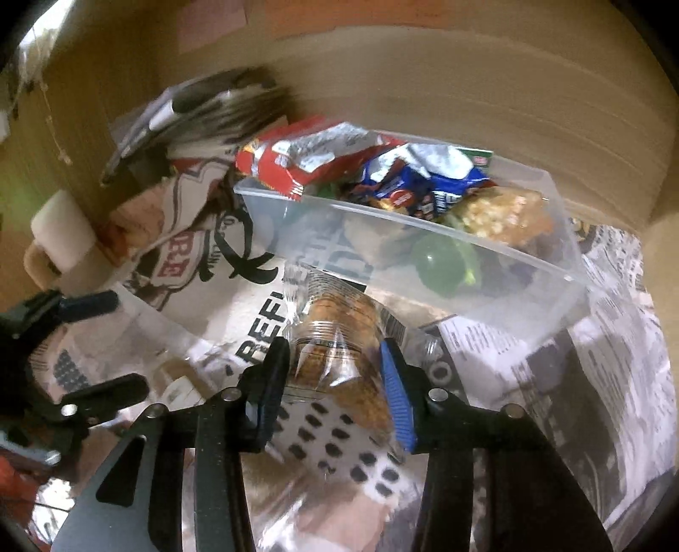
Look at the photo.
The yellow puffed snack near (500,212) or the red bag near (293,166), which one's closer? The yellow puffed snack.
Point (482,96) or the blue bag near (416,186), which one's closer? The blue bag near (416,186).
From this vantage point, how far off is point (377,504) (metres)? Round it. 0.10 metres.
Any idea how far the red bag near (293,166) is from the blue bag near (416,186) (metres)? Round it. 0.08 metres.
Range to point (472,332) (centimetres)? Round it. 17 centimetres.
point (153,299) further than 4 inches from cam Yes.
